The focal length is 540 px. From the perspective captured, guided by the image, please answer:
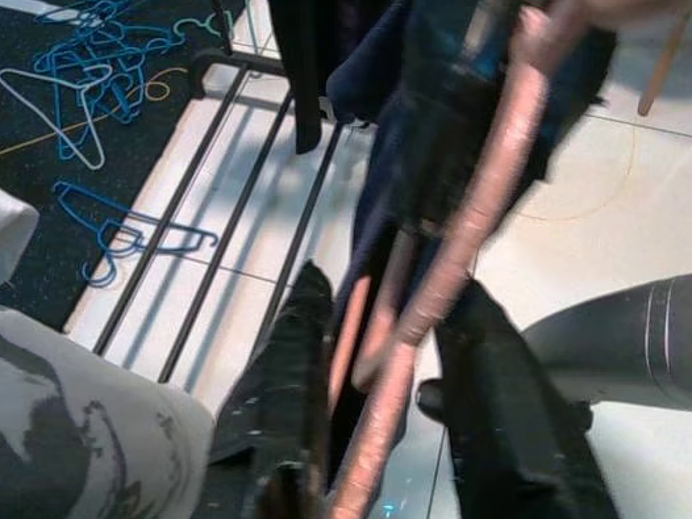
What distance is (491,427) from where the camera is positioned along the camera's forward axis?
6.9 centimetres

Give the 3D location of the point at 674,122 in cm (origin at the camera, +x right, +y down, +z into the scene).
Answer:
(72.2, -30.2, 118.3)

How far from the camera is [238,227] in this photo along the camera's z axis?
95.9cm

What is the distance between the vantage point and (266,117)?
1.090 meters

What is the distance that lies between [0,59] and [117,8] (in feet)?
0.912

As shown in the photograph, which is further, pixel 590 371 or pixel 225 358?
pixel 225 358

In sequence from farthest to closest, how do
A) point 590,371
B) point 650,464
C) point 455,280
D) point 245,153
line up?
point 245,153 > point 650,464 > point 590,371 > point 455,280

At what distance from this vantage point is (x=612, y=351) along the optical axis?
38.0cm

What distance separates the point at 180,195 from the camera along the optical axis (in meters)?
0.963

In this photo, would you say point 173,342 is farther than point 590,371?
Yes

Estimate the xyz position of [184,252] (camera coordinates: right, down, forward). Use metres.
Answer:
(-0.285, -0.012, 0.922)

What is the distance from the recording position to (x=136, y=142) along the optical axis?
100.3 centimetres

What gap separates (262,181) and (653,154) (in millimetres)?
823

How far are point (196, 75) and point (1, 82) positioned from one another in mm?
401

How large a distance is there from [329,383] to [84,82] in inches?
46.62

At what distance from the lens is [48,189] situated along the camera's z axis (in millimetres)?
932

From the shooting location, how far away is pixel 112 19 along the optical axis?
3.774ft

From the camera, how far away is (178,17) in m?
1.176

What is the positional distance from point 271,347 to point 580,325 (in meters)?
0.393

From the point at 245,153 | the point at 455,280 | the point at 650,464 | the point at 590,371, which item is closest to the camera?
the point at 455,280

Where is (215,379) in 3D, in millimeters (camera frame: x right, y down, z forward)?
(-206, 188, 831)

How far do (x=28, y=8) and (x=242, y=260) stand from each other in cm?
81.7

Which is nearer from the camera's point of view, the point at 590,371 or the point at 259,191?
the point at 590,371
